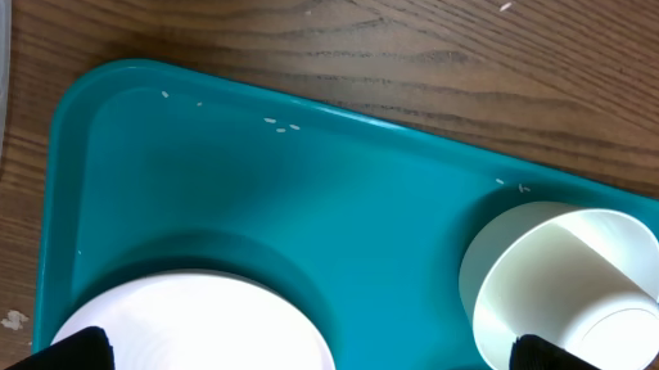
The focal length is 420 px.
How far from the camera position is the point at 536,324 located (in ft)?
0.715

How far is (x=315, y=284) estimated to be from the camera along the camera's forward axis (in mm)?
273

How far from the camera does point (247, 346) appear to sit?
0.276m

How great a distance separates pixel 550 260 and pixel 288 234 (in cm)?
15.0

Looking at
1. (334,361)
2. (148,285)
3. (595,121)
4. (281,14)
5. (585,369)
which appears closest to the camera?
(585,369)

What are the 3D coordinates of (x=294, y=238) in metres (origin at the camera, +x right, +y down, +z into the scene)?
(-0.022, 0.034, 0.260)

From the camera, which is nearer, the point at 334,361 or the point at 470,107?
the point at 470,107

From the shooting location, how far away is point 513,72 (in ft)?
0.822

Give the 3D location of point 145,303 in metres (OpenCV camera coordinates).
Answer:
(-0.116, 0.075, 0.254)

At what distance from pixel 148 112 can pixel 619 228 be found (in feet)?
0.896

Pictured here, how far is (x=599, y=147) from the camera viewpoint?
275 mm

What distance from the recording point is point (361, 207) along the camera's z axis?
261 millimetres

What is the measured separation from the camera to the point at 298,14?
0.224m

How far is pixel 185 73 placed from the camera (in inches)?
8.34

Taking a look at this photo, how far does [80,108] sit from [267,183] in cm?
10.6

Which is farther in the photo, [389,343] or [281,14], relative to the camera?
[389,343]

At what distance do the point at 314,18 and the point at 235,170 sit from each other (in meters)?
0.094

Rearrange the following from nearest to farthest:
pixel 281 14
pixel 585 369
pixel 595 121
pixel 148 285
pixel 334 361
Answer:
pixel 585 369 → pixel 281 14 → pixel 148 285 → pixel 595 121 → pixel 334 361

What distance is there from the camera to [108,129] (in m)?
0.223

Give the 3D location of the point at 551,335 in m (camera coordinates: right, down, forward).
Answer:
(0.111, 0.076, 0.209)

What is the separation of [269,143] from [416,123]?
88 millimetres

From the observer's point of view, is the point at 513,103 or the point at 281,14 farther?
the point at 513,103

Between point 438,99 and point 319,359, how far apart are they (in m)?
0.186
